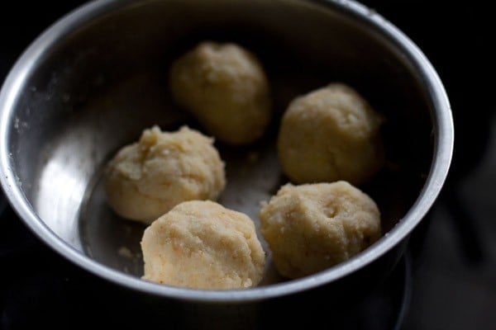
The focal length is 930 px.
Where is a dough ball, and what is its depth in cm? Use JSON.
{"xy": [202, 248], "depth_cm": 37.5}
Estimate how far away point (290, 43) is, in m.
0.494
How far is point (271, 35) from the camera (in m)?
0.495
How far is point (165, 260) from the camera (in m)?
0.377
